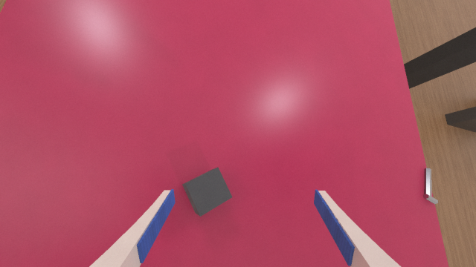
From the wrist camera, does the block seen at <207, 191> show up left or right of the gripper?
Left

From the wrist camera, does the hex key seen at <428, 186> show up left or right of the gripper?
Right

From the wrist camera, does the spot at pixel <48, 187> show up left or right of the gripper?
Left

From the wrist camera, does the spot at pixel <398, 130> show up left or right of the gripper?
Right

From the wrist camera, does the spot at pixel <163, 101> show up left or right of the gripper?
Left

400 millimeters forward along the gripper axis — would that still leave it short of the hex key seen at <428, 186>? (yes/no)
No

